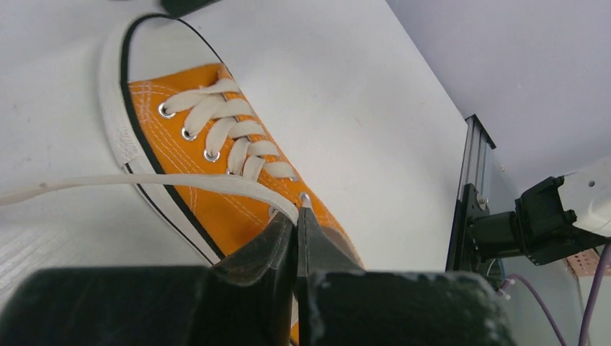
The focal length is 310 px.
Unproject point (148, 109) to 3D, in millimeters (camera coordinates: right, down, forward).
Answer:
(-94, -39, 182)

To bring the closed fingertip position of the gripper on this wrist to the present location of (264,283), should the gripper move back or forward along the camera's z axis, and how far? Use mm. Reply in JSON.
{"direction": "back", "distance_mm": 90}

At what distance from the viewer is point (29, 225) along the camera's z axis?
0.148m

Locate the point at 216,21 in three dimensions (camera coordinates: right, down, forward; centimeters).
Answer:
(-8.1, -13.5, 26.9)

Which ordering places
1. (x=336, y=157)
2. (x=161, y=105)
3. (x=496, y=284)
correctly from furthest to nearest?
1. (x=496, y=284)
2. (x=336, y=157)
3. (x=161, y=105)

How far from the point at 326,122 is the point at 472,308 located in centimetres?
30.3

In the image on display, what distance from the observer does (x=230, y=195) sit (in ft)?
0.603

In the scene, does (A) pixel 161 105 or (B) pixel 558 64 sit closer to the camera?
(A) pixel 161 105

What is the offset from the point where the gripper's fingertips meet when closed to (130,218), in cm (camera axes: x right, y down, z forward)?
(-9.7, 0.7, 2.6)

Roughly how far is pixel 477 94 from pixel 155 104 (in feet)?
2.011

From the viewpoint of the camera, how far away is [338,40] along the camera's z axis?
15.64 inches

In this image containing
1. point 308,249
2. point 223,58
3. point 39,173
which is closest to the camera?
point 308,249

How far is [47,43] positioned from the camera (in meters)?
0.178

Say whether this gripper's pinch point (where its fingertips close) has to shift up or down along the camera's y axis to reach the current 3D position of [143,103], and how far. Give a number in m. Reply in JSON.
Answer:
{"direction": "up", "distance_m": 0.060}

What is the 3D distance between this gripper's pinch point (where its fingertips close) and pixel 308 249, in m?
0.058

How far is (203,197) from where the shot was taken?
0.181 metres

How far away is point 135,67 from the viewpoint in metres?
0.201

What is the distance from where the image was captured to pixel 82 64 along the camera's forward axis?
0.612 feet

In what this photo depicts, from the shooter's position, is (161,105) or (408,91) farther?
(408,91)

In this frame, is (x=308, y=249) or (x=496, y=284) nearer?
(x=308, y=249)

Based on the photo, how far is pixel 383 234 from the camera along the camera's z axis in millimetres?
331

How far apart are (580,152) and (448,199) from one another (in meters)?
0.353

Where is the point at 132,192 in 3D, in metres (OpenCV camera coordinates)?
(-0.103, 0.009, 0.179)

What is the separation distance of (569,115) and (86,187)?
0.728 m

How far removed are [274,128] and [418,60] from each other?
409 millimetres

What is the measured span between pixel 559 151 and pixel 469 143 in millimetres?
188

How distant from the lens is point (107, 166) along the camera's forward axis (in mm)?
176
